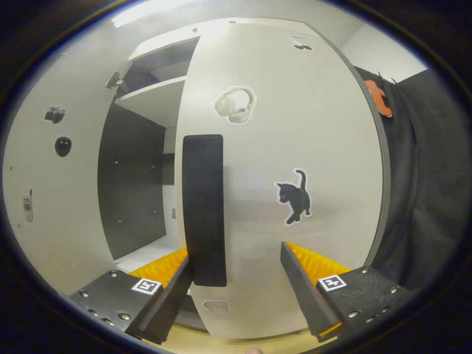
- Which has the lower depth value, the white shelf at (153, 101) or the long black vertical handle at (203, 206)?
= long black vertical handle
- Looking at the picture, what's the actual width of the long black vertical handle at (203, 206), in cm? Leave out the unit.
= 3.1
